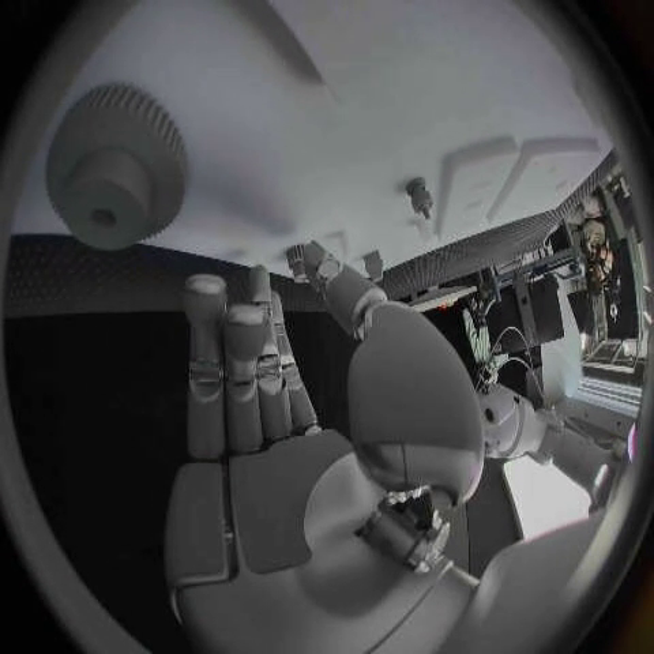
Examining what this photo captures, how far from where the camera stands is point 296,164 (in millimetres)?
72

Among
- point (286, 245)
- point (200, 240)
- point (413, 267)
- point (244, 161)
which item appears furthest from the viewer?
point (413, 267)

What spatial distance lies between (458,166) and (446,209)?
49 millimetres

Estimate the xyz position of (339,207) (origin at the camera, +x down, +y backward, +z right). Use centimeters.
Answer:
(-6.3, -11.1, 1.2)

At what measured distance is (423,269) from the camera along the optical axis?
0.33 metres

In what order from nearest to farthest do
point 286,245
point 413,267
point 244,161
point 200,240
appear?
point 244,161
point 200,240
point 286,245
point 413,267

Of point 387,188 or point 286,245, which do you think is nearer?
point 387,188

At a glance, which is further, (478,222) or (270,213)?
(478,222)

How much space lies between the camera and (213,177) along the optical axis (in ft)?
0.21

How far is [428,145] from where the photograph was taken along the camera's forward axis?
68 millimetres

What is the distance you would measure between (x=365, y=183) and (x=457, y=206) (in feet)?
0.29

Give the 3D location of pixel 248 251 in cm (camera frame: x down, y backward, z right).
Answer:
(-4.7, -12.9, -5.6)

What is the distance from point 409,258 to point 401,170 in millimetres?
173

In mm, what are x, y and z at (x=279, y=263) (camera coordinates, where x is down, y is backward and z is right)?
(-47, -161, -38)

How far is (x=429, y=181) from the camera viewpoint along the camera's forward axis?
95mm

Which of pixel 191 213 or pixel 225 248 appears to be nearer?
pixel 191 213

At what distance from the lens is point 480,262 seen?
1.218ft

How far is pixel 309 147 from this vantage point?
66mm

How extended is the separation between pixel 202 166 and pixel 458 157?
13.3 cm

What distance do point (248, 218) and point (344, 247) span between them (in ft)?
0.31

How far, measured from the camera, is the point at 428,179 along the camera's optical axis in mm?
93

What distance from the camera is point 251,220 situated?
99 millimetres

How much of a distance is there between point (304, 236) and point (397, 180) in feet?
0.24
